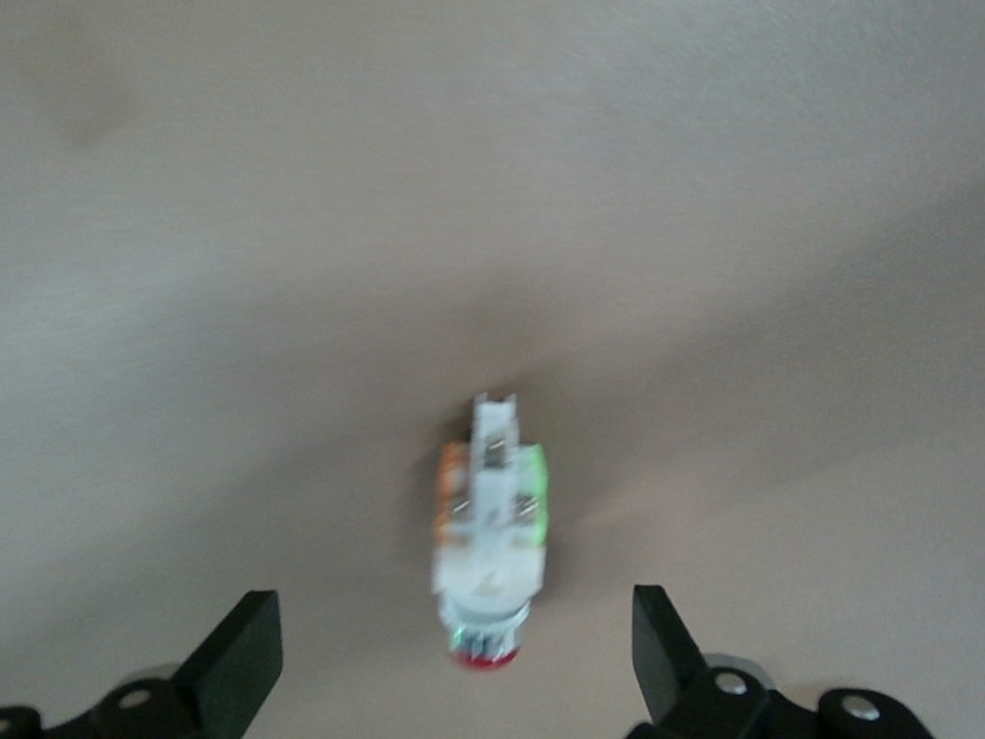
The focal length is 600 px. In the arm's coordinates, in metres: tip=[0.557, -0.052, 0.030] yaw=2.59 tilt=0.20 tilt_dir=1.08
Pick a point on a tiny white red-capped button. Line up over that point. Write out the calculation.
Tiny white red-capped button: at (488, 541)
Spot straight below the gripper: (461, 582)
Error right in the image: about 0.008 m
Error up in the image: about 0.012 m
Image right, in the arm's axes = (cos(yaw), sin(yaw)) = (cos(2.59), sin(2.59)) = (-0.852, 0.524)
Image up, in the arm's axes = (-sin(yaw), cos(yaw)) = (-0.524, -0.852)
Move = error right * image right + error up * image up = 0.008 * (-0.852, 0.524) + 0.012 * (-0.524, -0.852) = (-0.013, -0.006) m
Target = tip + move = (0.557, -0.052) + (-0.013, -0.006) = (0.544, -0.058) m
Distance to move = sqrt((-0.013)^2 + (-0.006)^2) = 0.014 m
Lined up before the move (within 0.02 m)? 0.014 < 0.02, so yes
